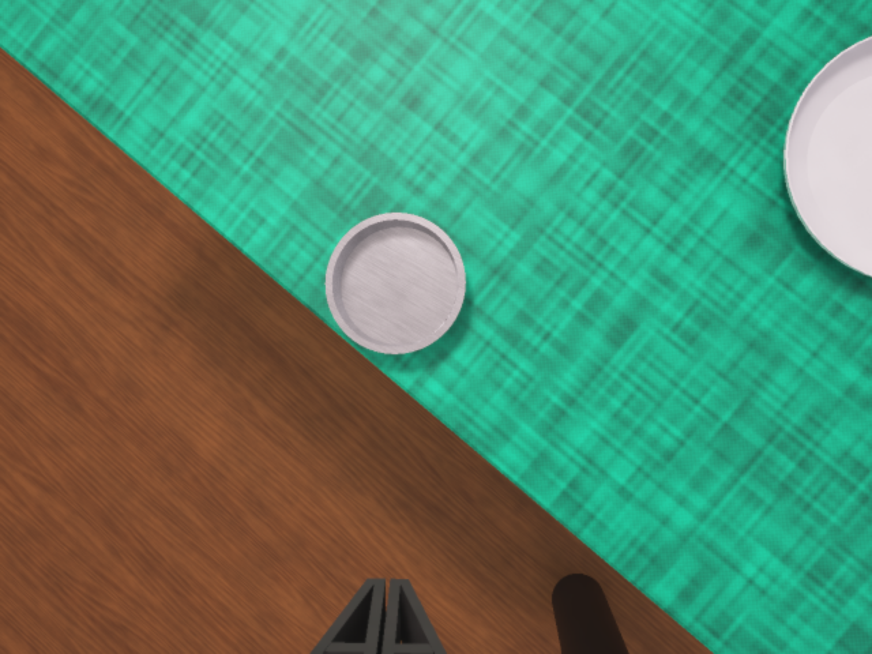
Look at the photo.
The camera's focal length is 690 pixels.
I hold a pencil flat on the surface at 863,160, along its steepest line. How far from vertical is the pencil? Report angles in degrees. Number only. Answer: 90
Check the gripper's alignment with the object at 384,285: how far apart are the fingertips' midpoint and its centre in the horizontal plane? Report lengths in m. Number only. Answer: 0.098
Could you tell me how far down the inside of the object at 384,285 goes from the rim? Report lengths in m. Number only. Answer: 0.013
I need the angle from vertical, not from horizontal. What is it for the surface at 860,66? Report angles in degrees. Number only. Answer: 64
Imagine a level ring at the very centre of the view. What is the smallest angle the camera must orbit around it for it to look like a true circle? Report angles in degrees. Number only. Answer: 6
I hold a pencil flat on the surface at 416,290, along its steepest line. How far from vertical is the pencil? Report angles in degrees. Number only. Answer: 90
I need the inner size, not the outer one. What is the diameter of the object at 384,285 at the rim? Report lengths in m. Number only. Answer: 0.069
